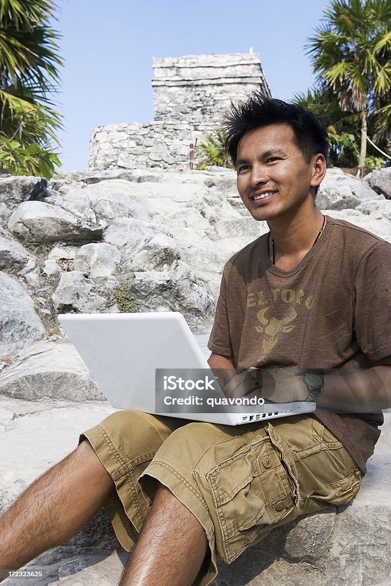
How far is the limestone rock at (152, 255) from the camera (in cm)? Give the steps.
Edges: (132, 255), (180, 255)
Actual size: about 38.6 cm
Size in pixels = 180 - 132 = 48 px
Focal length: about 540 px
Depth = focal length * actual size / size in pixels = 540 * 38.6 / 48 = 434.2 cm
